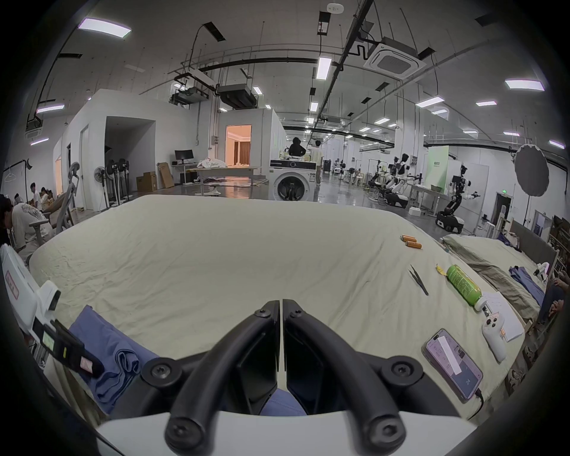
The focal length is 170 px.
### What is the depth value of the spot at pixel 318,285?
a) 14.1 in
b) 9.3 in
a) 14.1 in

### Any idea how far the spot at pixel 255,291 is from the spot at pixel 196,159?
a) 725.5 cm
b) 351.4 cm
a) 725.5 cm

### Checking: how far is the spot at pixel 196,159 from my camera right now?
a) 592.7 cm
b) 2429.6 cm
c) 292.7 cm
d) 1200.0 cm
a) 592.7 cm

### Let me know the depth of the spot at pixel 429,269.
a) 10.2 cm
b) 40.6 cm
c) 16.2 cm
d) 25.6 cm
b) 40.6 cm

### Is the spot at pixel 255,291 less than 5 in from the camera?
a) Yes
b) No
b) No

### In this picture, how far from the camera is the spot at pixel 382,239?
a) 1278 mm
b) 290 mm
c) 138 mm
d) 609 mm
d) 609 mm

